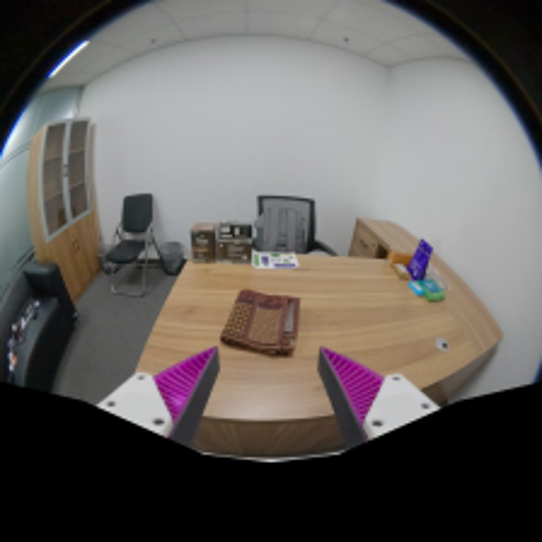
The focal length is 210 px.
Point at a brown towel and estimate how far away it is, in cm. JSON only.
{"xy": [260, 323], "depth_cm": 55.7}
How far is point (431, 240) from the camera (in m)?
1.29
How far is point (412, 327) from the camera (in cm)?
59.6
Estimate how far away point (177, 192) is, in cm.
177.1
